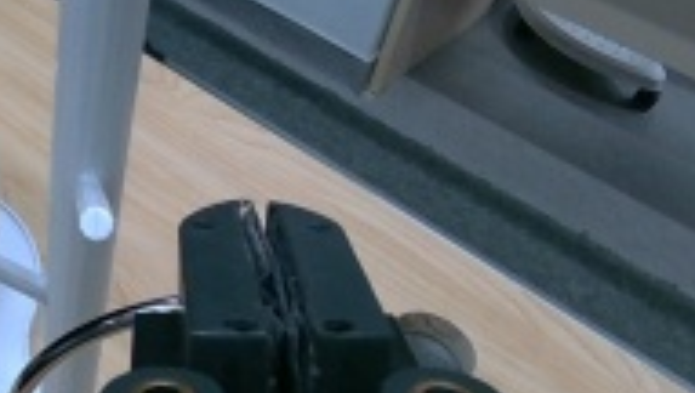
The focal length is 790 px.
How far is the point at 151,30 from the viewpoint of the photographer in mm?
1785

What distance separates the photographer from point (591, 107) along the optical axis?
199.7 centimetres

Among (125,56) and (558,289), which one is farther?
(558,289)

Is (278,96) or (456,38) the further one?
(456,38)

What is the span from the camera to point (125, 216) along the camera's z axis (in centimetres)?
45.8

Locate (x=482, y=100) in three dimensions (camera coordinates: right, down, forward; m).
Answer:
(0.292, -0.217, 1.895)

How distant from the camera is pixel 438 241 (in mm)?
522

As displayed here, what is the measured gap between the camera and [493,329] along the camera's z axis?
1.570 ft

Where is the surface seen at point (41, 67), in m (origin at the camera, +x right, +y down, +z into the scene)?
(-0.221, -0.095, 0.547)

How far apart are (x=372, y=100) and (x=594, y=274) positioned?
573 mm

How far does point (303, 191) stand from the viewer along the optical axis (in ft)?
1.715

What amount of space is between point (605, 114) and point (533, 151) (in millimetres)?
298

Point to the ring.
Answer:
(78,358)

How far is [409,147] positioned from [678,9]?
53.0cm

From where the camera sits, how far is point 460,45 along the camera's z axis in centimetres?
206.6

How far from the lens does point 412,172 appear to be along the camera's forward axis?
5.403ft

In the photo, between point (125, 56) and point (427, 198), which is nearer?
point (125, 56)

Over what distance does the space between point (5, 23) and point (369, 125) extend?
3.911 feet
